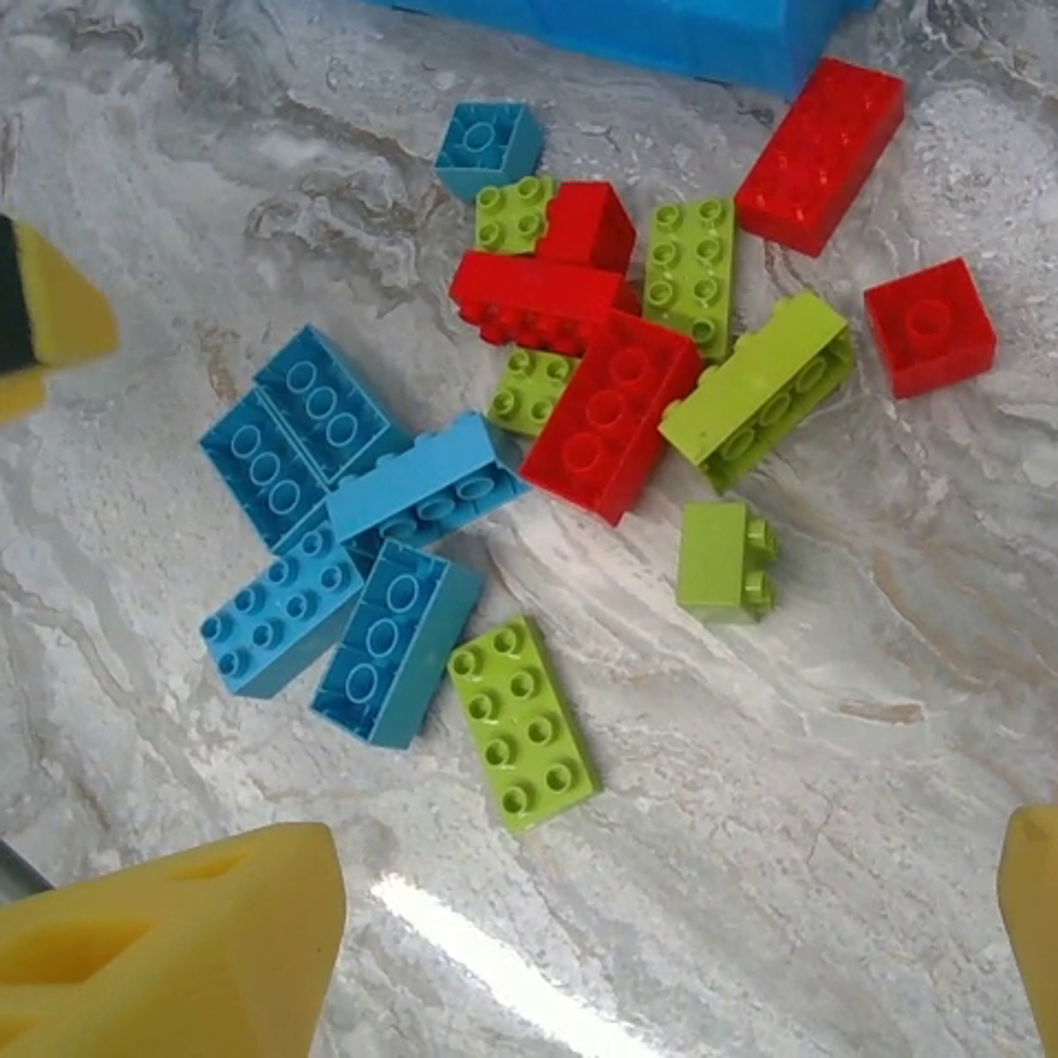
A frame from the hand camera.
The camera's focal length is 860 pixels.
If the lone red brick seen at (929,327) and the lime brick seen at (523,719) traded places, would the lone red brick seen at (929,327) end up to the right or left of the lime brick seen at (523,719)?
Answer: Left
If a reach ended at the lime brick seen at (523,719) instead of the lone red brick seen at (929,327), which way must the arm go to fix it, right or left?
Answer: Right
